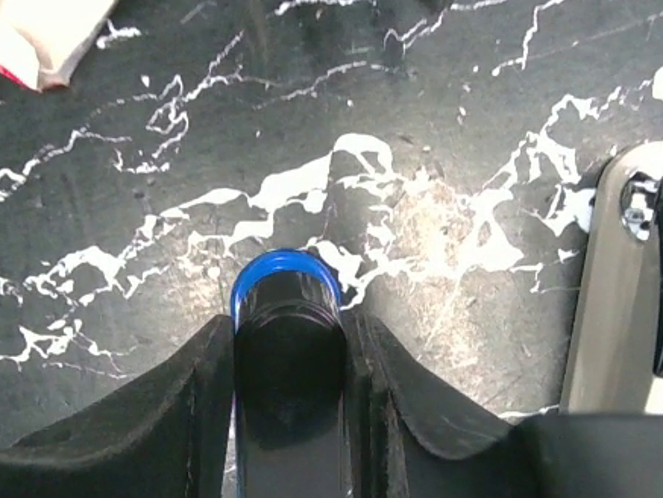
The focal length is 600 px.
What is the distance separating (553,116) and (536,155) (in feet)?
0.05

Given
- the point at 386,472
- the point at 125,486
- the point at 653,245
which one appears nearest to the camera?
the point at 125,486

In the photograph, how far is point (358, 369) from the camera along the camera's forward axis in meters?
0.12

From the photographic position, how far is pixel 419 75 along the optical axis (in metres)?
0.21

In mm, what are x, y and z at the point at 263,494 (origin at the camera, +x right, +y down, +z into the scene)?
(-18, 63, 152)

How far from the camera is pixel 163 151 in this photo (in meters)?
0.21

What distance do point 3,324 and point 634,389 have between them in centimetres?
20.9

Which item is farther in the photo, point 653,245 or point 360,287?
point 360,287

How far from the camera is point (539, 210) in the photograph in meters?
0.21

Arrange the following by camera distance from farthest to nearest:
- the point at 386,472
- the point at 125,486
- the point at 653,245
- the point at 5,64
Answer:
the point at 5,64, the point at 653,245, the point at 386,472, the point at 125,486

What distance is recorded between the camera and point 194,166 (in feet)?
0.69

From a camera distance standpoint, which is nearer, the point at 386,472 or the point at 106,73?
the point at 386,472

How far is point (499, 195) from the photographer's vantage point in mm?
206

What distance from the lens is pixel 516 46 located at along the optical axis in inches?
8.12

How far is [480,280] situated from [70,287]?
0.14 m

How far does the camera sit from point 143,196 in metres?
0.21

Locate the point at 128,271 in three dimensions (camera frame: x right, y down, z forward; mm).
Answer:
(-72, 8, 211)

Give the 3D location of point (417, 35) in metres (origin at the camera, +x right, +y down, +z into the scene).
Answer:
(0.030, -0.074, 0.208)

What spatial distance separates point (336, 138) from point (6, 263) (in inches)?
4.98

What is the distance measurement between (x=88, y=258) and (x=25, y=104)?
0.198ft

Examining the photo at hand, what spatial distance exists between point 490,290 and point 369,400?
10.8 centimetres

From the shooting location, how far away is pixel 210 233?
8.28 inches
